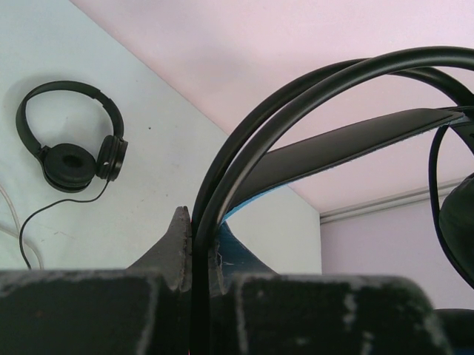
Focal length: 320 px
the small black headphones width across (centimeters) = 15.8
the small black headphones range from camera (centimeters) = 43.9
